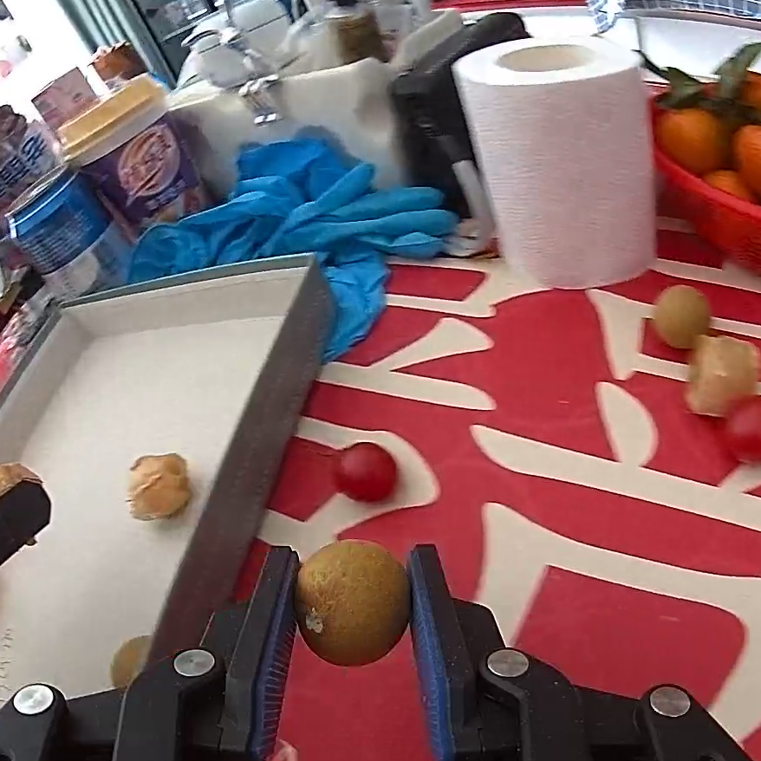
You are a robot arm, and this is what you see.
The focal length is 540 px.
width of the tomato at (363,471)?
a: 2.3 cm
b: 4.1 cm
a
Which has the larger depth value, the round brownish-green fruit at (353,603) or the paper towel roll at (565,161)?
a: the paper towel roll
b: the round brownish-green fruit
a
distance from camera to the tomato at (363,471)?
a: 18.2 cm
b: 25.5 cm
a
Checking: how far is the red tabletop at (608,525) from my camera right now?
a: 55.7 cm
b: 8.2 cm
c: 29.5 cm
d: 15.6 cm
d
